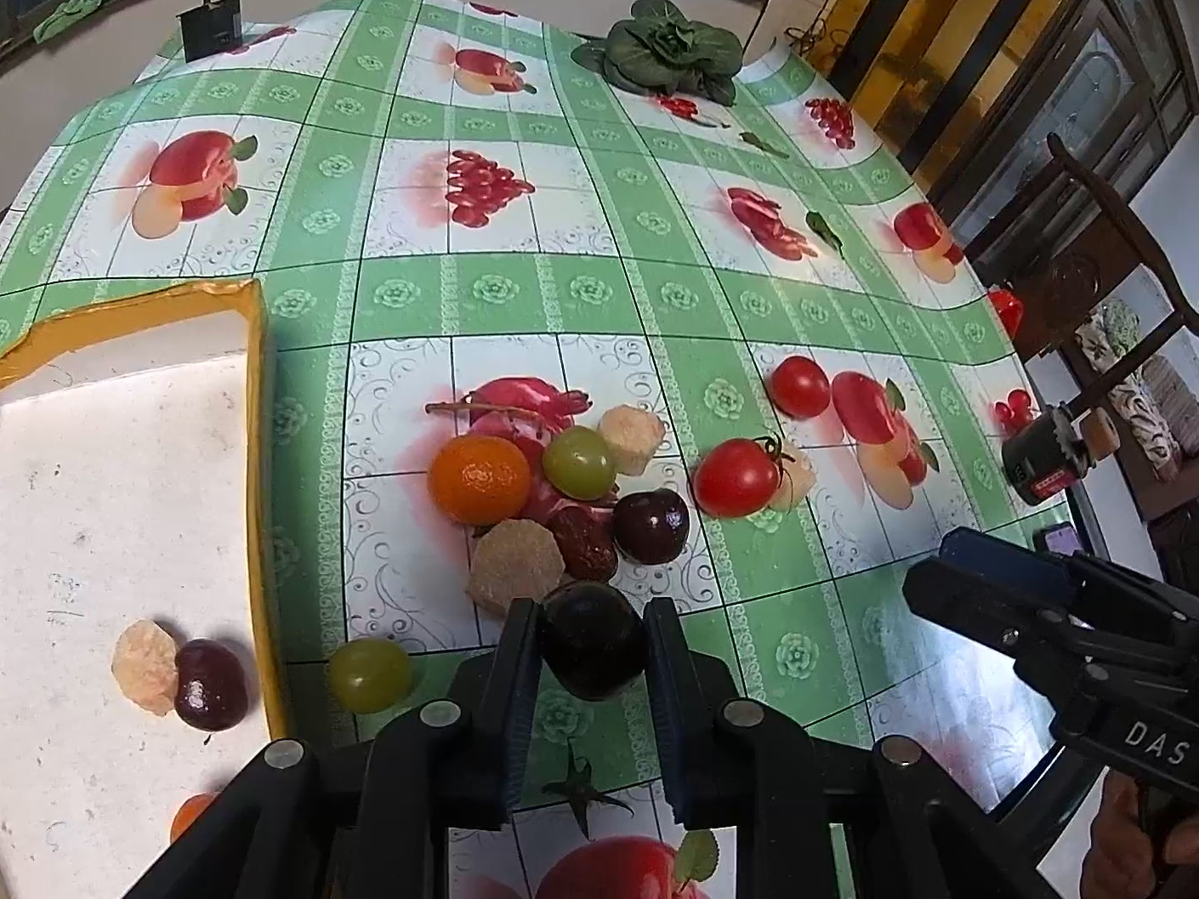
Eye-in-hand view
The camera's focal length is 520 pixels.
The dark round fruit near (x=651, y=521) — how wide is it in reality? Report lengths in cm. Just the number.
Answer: 2.8
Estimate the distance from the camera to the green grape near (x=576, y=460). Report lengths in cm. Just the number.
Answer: 18.8
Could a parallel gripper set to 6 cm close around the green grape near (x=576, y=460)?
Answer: yep
